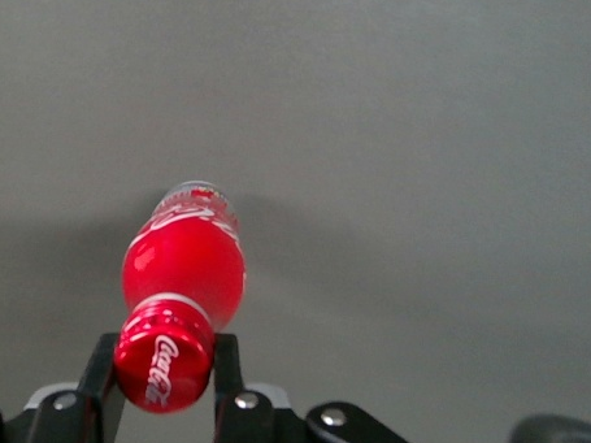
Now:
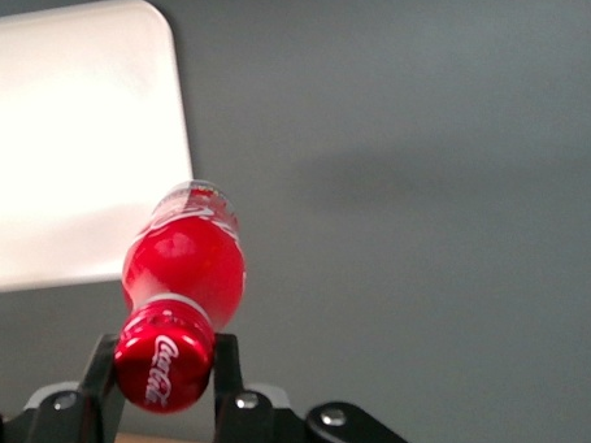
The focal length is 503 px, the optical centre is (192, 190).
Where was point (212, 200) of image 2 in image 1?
moved
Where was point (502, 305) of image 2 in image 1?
[317, 338]
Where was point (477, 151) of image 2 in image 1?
[332, 111]
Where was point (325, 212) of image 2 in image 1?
[113, 135]
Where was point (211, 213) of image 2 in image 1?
moved
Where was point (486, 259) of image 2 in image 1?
[311, 266]
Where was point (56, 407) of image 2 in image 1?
on the gripper
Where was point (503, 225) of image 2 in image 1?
[344, 225]
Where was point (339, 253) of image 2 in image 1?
[119, 199]
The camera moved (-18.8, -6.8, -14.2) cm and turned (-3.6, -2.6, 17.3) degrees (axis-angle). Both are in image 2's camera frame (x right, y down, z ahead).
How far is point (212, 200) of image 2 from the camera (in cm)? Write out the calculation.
In image 1: it moved, so can't triangulate
Depth by eye: about 26.6 cm
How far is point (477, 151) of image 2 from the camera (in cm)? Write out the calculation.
In image 1: (332, 111)
Lens distortion: small
With the camera's turn undone = (332, 111) rotated by (3.6, 2.6, -17.3) degrees = (323, 35)
Disparity in x = 323 - 477 = -154 px
Pixels from centre = 323 - 192 = 131 px
Depth = (focal length * move right - pixels from centre * move ahead) / disparity = (503 * (-18.8) - 131 * (-14.2)) / (-154) = (-9456.4 - (-1860.2)) / (-154) = -7596.2 / (-154) = 49.3 cm
